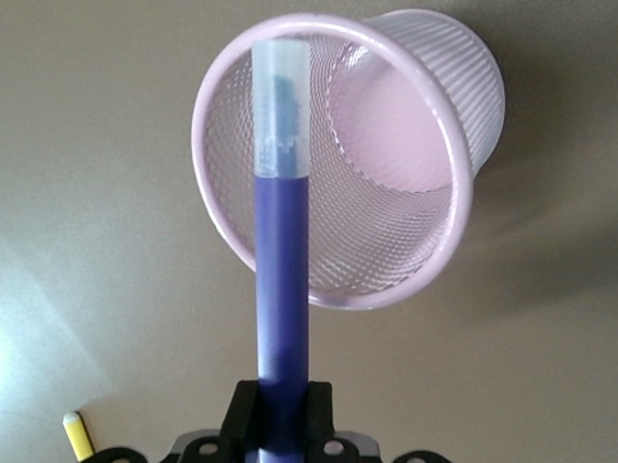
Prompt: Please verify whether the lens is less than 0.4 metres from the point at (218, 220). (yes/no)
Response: yes

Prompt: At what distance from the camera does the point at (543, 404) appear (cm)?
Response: 25.4 centimetres

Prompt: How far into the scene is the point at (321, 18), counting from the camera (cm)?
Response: 12.8 centimetres

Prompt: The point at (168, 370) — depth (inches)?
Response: 15.9 inches

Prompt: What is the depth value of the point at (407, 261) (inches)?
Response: 6.4 inches

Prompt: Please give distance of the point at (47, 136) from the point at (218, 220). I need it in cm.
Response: 24.4 centimetres

